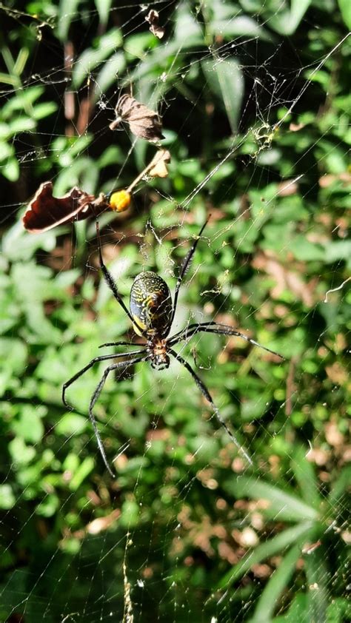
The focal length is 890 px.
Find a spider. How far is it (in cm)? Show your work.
Location: (155, 335)
Endpoints: (113, 475), (206, 222)
Size in pixels = sqrt((206 - 113)^2 + (475 - 222)^2) = 270 px
Actual size: about 9.8 cm
Depth = focal length * actual size / size in pixels = 890 * 9.8 / 270 = 32.3 cm
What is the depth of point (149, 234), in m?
0.364
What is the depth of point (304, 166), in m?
0.378
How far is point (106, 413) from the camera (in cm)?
36.4
